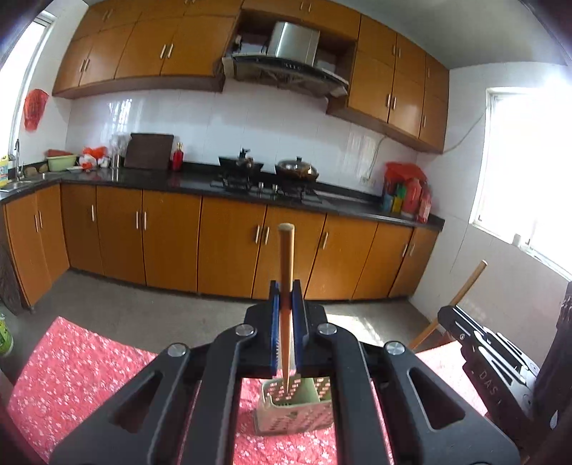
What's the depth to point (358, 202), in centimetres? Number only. 180.9
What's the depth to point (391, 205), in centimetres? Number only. 182.8
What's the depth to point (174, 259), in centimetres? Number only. 125.2
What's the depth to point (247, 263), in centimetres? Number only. 136.2
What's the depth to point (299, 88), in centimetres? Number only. 143.9
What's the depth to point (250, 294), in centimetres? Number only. 145.4
